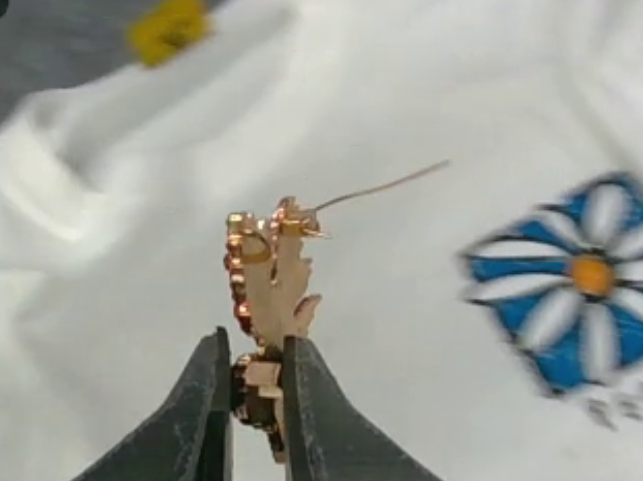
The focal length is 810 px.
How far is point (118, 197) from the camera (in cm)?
35.3
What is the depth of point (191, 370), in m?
0.126
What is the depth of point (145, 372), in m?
0.313
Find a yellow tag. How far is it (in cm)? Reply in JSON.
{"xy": [176, 23], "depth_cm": 36.8}
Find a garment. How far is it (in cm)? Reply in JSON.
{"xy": [590, 312], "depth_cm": 28.7}
